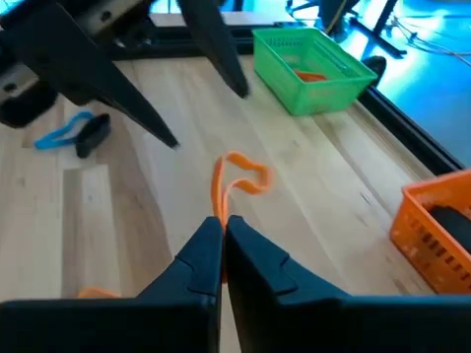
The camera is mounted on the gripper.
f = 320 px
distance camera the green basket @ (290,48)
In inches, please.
Somewhere near 19.6 in.

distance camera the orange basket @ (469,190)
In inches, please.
Somewhere near 11.9 in.

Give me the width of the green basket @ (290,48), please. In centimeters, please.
16.5 cm wide.

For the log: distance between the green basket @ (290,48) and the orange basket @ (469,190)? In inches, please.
Around 12.3 in.

